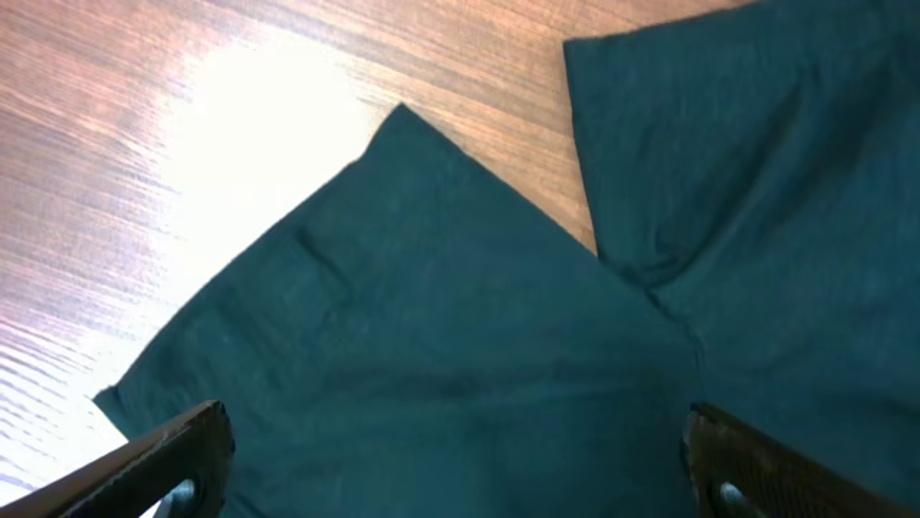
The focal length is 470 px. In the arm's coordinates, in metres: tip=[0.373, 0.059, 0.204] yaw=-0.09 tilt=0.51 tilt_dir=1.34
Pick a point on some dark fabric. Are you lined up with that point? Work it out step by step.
Dark fabric: at (476, 317)
Where the gripper would land: (432, 328)
Offset right in the image ~ 0.028 m
Offset up in the image ~ 0.008 m
Image right, in the arm's axes = (cos(yaw), sin(yaw)) = (cos(-0.09), sin(-0.09)) = (0.996, -0.090)
Image up, in the arm's axes = (-sin(yaw), cos(yaw)) = (0.090, 0.996)
Move = offset right * image right + offset up * image up = 0.028 * (0.996, -0.090) + 0.008 * (0.090, 0.996) = (0.029, 0.005) m
Goal = tip + move = (0.373, 0.059) + (0.029, 0.005) = (0.402, 0.064) m
Distance to move = sqrt(0.029**2 + 0.005**2) = 0.029 m
Lined up (within 0.02 m)? 0.029 >= 0.02, so no
